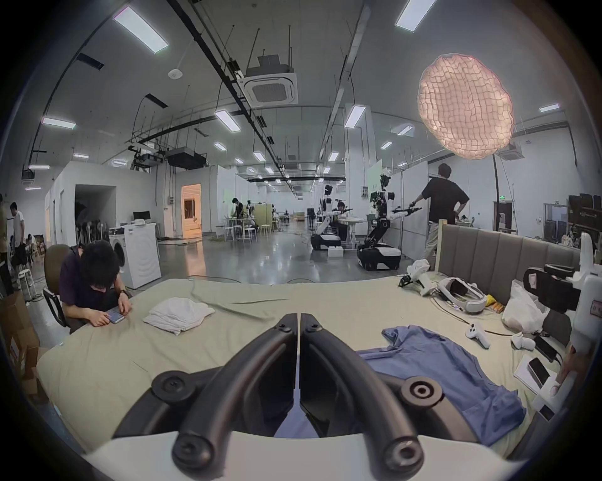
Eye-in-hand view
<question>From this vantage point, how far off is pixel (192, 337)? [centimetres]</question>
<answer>48.7 centimetres</answer>
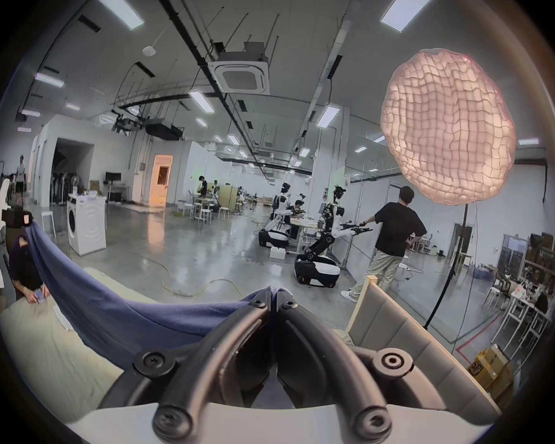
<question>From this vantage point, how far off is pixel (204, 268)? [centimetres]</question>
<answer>231.1 centimetres</answer>
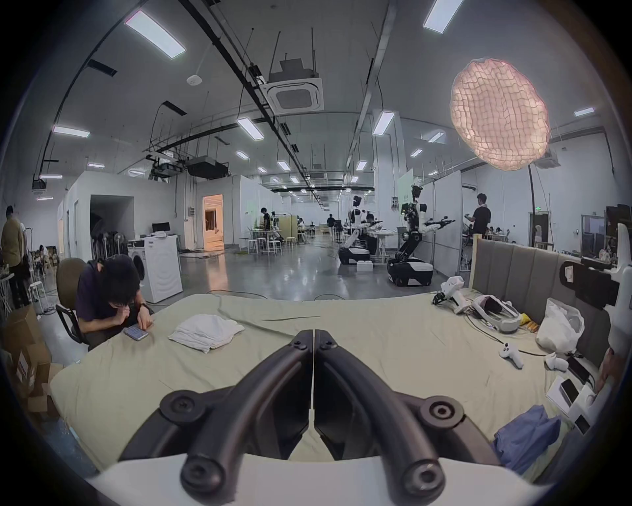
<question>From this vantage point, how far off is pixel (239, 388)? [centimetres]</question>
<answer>5.4 centimetres</answer>
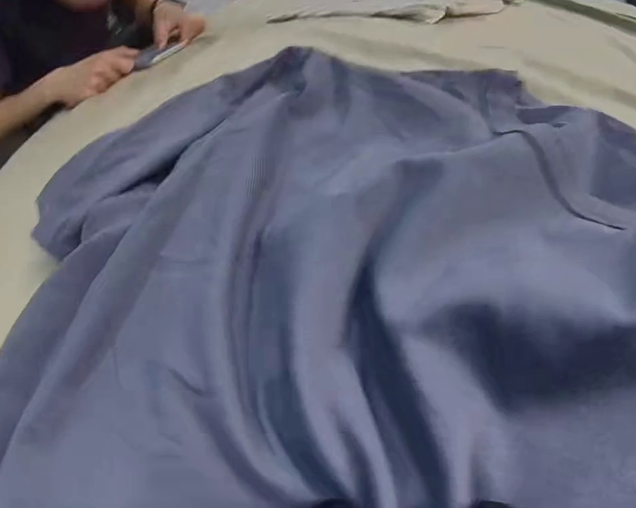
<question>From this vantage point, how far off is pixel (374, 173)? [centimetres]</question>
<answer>19.0 centimetres</answer>
